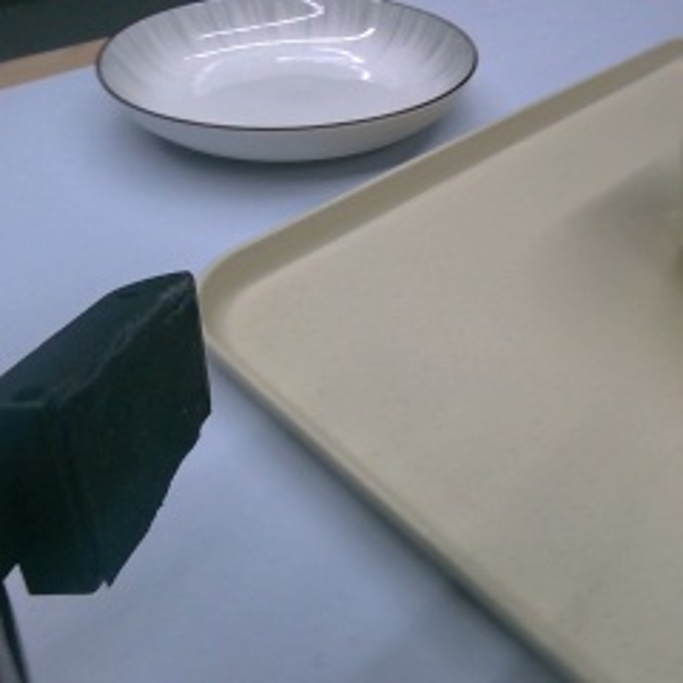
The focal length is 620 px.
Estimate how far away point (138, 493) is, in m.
0.075
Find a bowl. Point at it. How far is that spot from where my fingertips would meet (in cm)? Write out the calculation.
Where the fingertips would meet: pixel (448, 314), depth ≈ 10.8 cm
Bowl: pixel (260, 78), depth ≈ 34.1 cm
Forward = object depth - fingertip depth = 34.1 - 10.8 = 23.3 cm
Right of the fingertips ≈ -9.4 cm
Down from the fingertips ≈ -14.1 cm
Distance = sqrt(forward^2 + right^2 + down^2) = sqrt(23.3^2 + (-9.4)^2 + (-14.1)^2) = 28.8 cm
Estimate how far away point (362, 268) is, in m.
0.225
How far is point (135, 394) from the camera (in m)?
0.075
